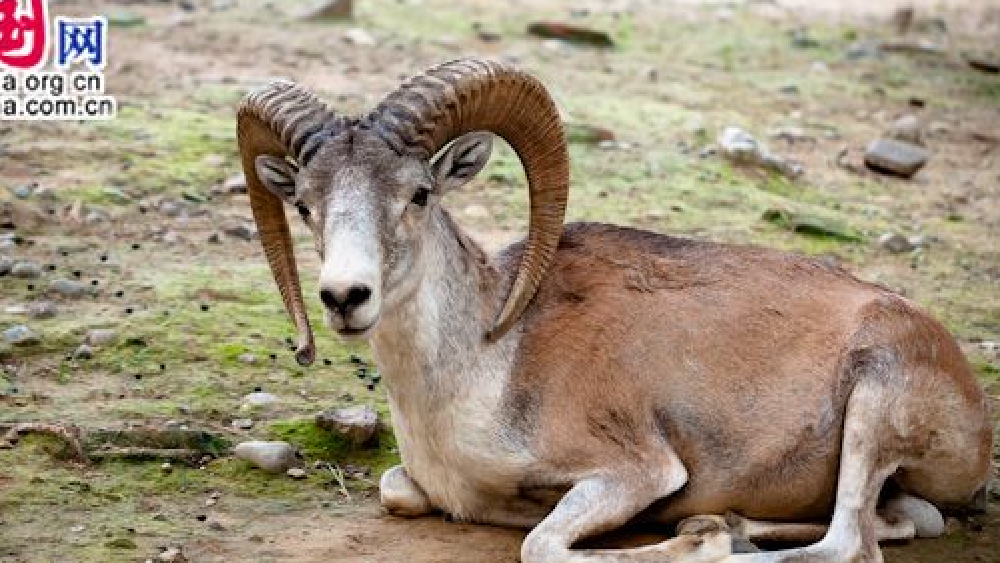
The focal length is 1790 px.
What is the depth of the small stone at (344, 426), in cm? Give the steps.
Edges: (315, 424), (380, 418)
True size ~ 37.7 cm
Size in pixels = sqrt((380 - 315)**2 + (424 - 418)**2) = 65 px
Depth = focal length * true size / size in pixels = 1790 * 37.7 / 65 = 1038.2 cm
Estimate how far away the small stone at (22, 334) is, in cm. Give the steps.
Edges: (1, 337), (40, 337)
True size ~ 24.9 cm
Size in pixels = 40 - 1 = 39 px
Depth = focal length * true size / size in pixels = 1790 * 24.9 / 39 = 1142.8 cm
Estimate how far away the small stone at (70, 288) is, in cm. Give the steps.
Edges: (48, 284), (88, 293)
True size ~ 28.1 cm
Size in pixels = sqrt((88 - 48)**2 + (293 - 284)**2) = 41 px
Depth = focal length * true size / size in pixels = 1790 * 28.1 / 41 = 1226.8 cm
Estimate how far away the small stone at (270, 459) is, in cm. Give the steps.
Edges: (234, 455), (299, 456)
True size ~ 36.4 cm
Size in pixels = sqrt((299 - 234)**2 + (456 - 455)**2) = 65 px
Depth = focal length * true size / size in pixels = 1790 * 36.4 / 65 = 1002.4 cm
